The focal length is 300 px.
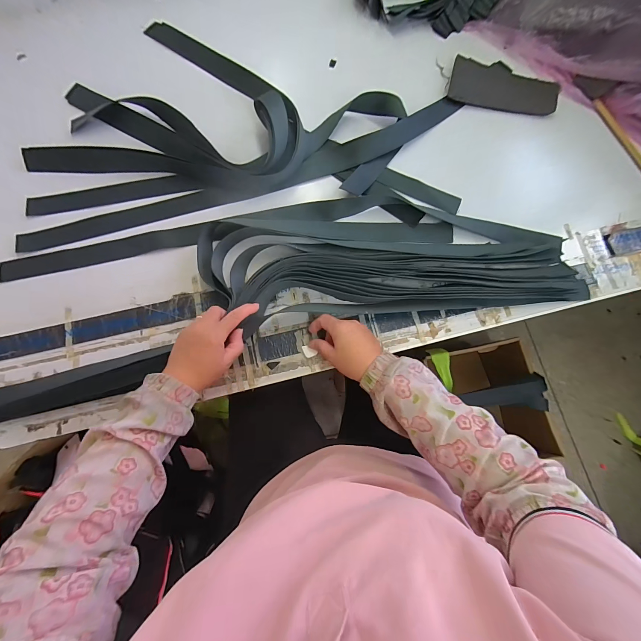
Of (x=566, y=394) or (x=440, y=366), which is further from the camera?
(x=566, y=394)

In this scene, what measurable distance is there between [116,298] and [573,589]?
2.021ft

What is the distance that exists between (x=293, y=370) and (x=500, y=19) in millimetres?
808

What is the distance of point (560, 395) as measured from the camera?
1188 millimetres

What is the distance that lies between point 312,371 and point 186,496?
495 millimetres

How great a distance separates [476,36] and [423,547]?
0.88m

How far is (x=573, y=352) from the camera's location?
120.4cm

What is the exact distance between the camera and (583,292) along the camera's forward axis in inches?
19.50

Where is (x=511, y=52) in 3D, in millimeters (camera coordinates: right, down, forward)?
(393, -553, 609)

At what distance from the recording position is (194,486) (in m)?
0.70

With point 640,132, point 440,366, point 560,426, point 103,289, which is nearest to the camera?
point 103,289

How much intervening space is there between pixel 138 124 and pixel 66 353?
42.4cm

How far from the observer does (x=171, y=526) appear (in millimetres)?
663

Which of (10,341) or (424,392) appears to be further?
(10,341)

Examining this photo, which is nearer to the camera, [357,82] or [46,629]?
[46,629]

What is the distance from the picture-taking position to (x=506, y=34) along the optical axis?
0.60m

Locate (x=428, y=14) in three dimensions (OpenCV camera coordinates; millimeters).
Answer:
(221, -624, 603)

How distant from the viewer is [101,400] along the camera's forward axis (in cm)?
45.3

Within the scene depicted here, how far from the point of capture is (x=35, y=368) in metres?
0.46

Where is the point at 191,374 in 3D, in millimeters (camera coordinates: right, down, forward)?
(-164, 68, 377)

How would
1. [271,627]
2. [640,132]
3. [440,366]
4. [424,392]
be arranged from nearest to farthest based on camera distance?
[271,627] < [424,392] < [640,132] < [440,366]

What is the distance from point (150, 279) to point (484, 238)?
1.877 feet

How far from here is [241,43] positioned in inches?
23.87
